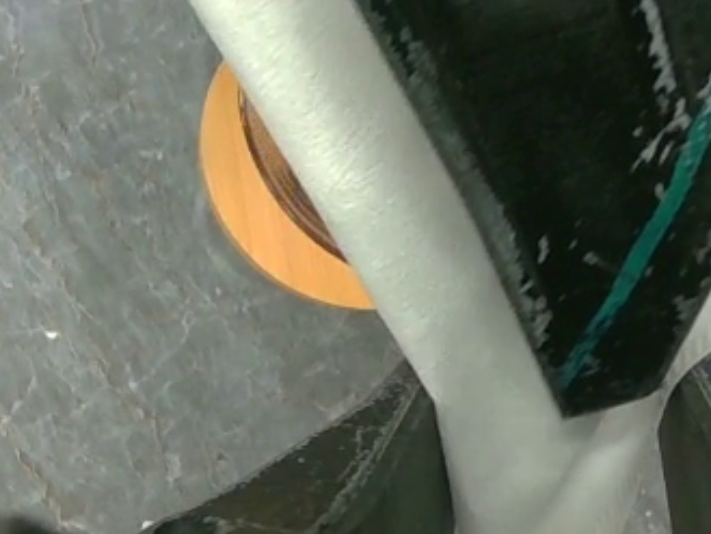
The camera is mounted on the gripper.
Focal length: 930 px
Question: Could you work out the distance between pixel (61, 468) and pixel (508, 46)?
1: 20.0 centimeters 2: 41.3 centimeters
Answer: 2

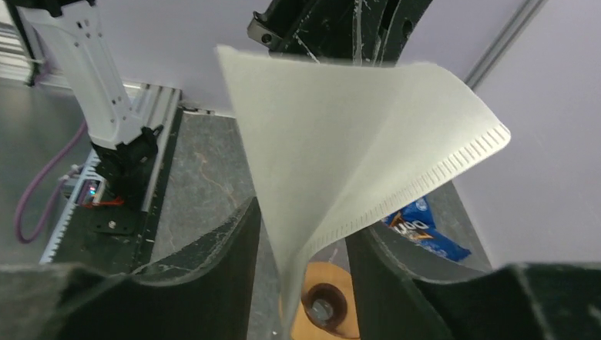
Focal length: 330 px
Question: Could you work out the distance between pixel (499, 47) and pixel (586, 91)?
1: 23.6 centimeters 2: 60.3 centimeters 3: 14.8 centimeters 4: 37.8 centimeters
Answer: 1

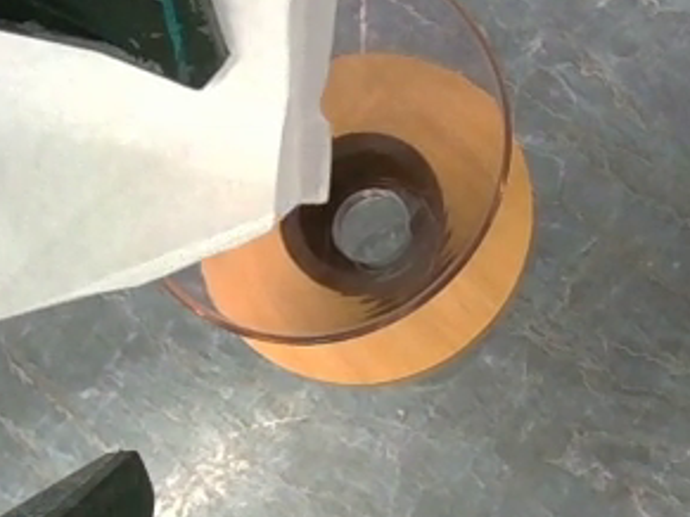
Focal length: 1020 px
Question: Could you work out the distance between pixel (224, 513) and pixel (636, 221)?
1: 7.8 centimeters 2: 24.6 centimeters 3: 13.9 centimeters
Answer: 2

